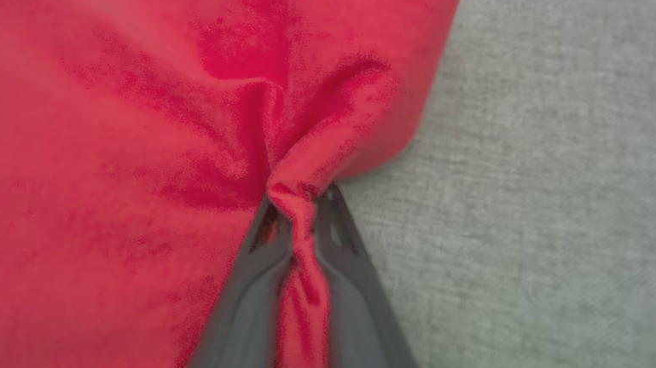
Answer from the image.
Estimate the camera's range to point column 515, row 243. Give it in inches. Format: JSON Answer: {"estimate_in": 3.6}
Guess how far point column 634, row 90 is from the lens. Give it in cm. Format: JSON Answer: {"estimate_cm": 10.6}
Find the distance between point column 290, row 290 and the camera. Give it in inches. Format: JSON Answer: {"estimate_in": 3.0}
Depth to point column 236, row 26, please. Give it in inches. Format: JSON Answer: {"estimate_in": 4.0}
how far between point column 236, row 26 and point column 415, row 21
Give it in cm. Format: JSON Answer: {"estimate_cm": 4.4}
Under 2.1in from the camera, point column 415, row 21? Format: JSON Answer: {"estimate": false}
